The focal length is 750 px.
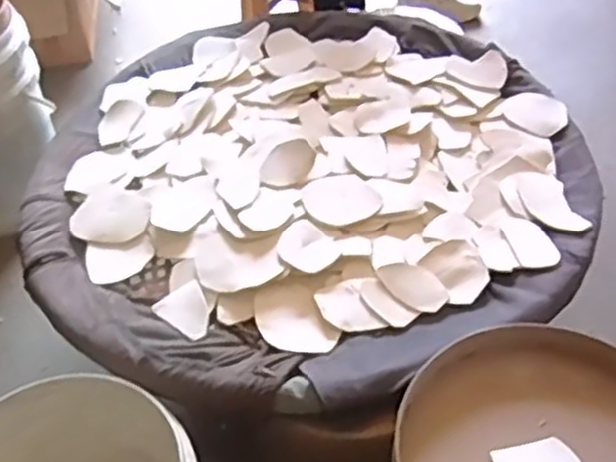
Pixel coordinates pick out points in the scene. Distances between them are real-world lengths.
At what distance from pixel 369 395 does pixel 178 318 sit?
0.871 ft

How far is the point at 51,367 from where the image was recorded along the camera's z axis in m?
1.335

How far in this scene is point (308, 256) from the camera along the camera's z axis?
0.964 m

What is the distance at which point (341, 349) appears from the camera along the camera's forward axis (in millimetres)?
891

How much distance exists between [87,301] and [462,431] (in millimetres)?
507

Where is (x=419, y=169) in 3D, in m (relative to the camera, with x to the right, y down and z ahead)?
(0.165, -0.091, 1.098)

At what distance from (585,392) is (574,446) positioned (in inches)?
2.35

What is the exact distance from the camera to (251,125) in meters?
1.195

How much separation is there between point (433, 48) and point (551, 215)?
0.440 metres

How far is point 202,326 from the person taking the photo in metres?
0.937

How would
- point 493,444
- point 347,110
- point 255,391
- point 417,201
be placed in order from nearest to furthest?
point 493,444 < point 255,391 < point 417,201 < point 347,110

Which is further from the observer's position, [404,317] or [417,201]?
[417,201]

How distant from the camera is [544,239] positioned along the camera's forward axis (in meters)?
0.981

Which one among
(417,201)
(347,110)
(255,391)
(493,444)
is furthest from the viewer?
(347,110)

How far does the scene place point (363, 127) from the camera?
1.182 m

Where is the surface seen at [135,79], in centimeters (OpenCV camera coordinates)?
(-31.1, -27.4, 134.7)

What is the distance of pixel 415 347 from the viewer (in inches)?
34.75

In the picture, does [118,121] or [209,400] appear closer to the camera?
[209,400]

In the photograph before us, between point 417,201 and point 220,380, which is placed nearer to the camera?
point 220,380

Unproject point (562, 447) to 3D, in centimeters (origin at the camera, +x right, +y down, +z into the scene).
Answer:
(25.6, 21.7, 75.7)

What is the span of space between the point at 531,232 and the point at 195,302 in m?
0.452

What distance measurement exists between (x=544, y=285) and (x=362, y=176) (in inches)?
11.79

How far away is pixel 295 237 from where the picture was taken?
0.973 m
